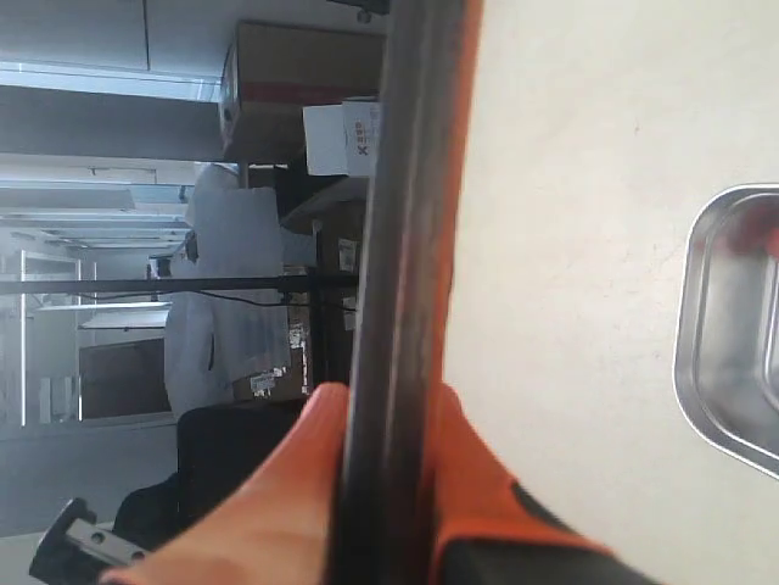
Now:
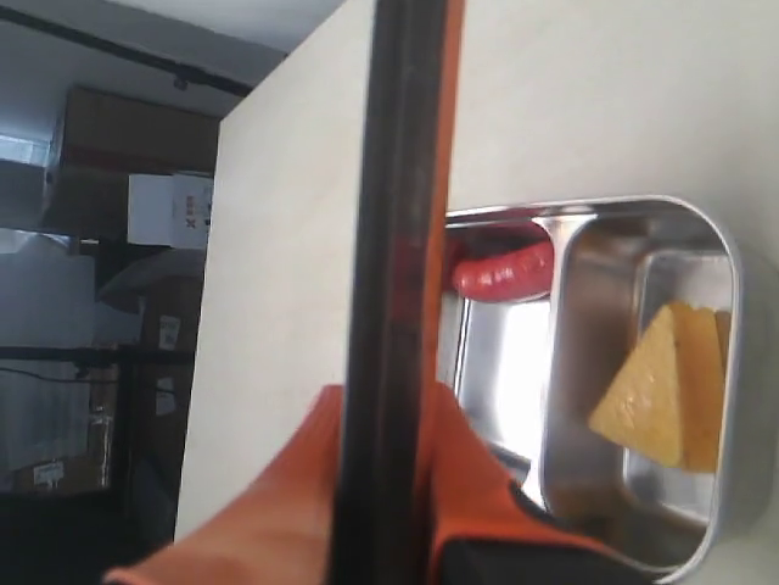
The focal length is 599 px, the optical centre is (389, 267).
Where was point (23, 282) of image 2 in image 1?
[218, 215]
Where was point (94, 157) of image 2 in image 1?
[266, 93]
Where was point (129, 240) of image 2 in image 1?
[309, 172]
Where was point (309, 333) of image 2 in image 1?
[550, 281]
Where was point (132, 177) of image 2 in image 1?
[305, 109]
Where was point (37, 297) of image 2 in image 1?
[231, 229]
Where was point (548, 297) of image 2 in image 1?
out of view
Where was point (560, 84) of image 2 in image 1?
out of view
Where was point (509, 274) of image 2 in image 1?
out of view
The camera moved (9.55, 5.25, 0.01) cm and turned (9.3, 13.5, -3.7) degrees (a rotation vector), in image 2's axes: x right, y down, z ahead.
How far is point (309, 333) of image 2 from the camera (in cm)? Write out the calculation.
Same point in image 1: (550, 281)
Lens distortion: small
With the camera's turn undone = (550, 281) rotated by (-9.3, -13.5, 3.7) degrees = (402, 383)
Parallax in x = 402 - 309 = 93 px
Pixels from centre = 402 - 389 = 13 px
Depth = (focal length * move right - pixels from centre * move ahead) / parallax = (599 * 9.55 - 13 * 0.01) / 93 = (5720.45 - 0.13) / 93 = 5720.32 / 93 = 61.5 cm
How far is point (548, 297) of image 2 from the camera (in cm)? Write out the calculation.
Same point in image 1: out of view, so can't triangulate
Estimated depth: about 34.2 cm
